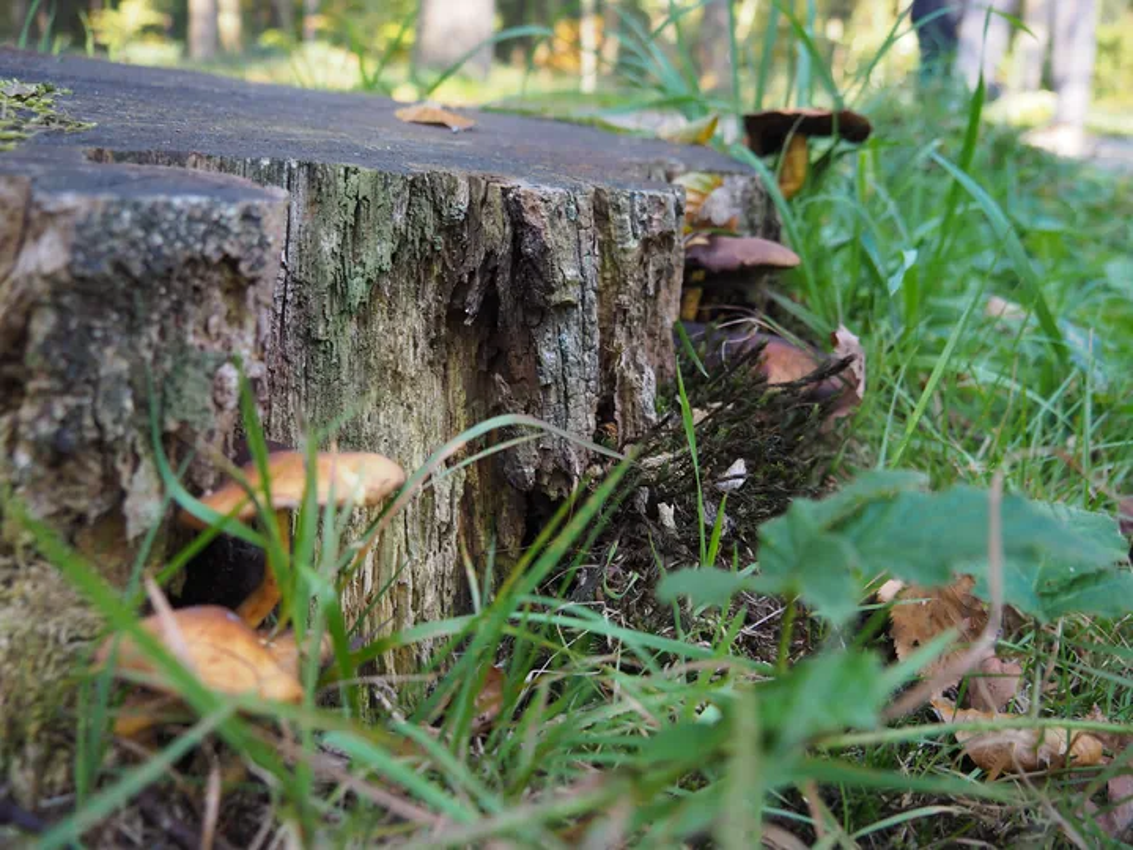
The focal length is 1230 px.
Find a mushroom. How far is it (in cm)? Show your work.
Location: (290, 495)
Endpoints: (195, 528), (381, 455)
Apparent size = sqrt((381 - 195)^2 + (528 - 455)^2) = 200 px
Physical size ≈ 5.6 cm
Distance = focal length * physical size / apparent size = 1230 * 5.6 / 200 = 34.4 cm
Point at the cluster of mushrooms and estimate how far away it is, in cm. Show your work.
Location: (239, 628)
Endpoints: (136, 735), (350, 452)
Apparent size = sqrt((350 - 136)^2 + (735 - 452)^2) = 355 px
Physical size ≈ 9.4 cm
Distance = focal length * physical size / apparent size = 1230 * 9.4 / 355 = 32.6 cm
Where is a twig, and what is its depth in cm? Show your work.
Location: (989, 630)
Endpoints: (904, 715), (1001, 469)
Apparent size = sqrt((1001 - 904)^2 + (715 - 469)^2) = 264 px
Physical size ≈ 6.3 cm
Distance = focal length * physical size / apparent size = 1230 * 6.3 / 264 = 29.4 cm
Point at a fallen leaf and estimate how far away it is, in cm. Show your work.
Location: (1017, 743)
Endpoints: (937, 713), (1100, 761)
Apparent size = sqrt((1100 - 937)^2 + (761 - 713)^2) = 170 px
Physical size ≈ 5.9 cm
Distance = focal length * physical size / apparent size = 1230 * 5.9 / 170 = 42.7 cm
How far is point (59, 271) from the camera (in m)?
0.327
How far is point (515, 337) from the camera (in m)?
0.490
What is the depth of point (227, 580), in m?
0.404
